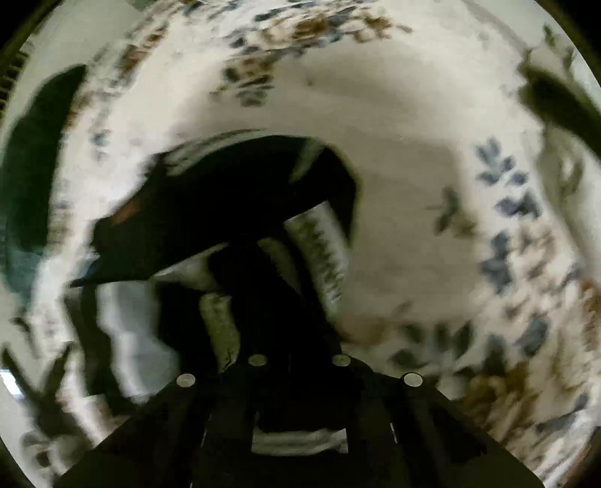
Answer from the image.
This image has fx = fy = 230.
> Distance of the point at (407, 177) from the lens (metres)?
0.154 meters
> How far from the camera would you say the bedspread at pixel (413, 113) is (metres)?
0.150 meters
> Which object, the point at (433, 228) or the point at (128, 186), has more distance to the camera?
the point at (128, 186)
> what is distance of the point at (455, 208) to the camera
Give it in metres.
0.146 meters
> So how far away from us is the point at (408, 276) in this picture (metres)?
0.153 meters
